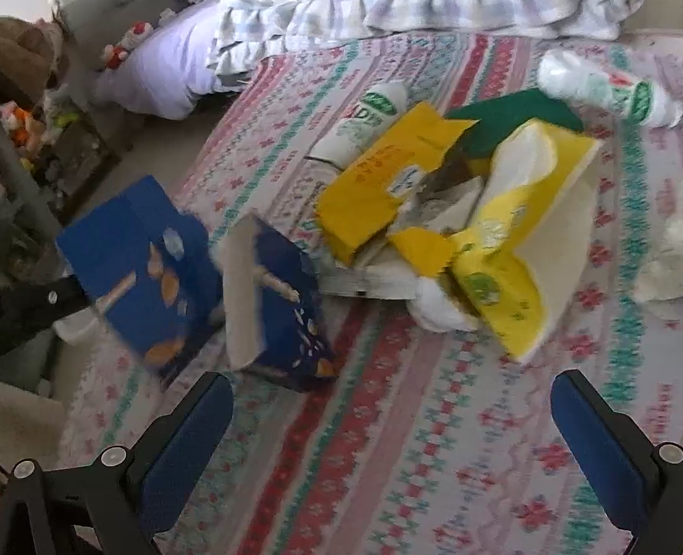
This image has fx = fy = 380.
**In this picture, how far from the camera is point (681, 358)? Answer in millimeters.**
127mm

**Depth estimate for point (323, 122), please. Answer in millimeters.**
351mm

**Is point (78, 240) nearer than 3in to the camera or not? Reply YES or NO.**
NO

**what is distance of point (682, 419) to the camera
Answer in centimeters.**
11.4cm

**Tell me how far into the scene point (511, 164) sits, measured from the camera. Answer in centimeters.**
17.2cm

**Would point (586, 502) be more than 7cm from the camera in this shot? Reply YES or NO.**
YES

